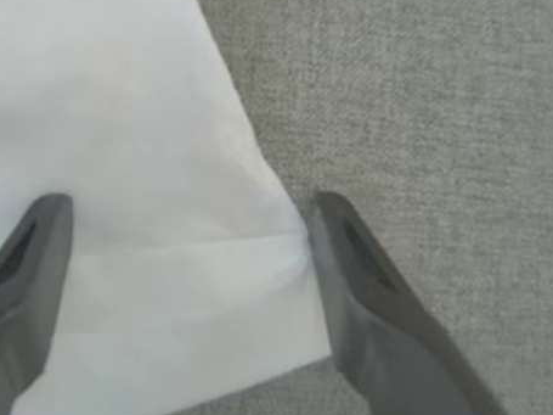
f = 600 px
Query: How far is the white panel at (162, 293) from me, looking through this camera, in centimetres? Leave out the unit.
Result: 9.9
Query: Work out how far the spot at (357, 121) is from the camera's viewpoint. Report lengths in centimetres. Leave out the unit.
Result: 10.3
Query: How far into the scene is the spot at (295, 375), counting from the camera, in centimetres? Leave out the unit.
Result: 10.6
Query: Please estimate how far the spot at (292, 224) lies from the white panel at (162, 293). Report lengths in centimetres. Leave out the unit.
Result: 2.4
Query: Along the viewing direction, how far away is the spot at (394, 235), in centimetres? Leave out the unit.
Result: 10.7
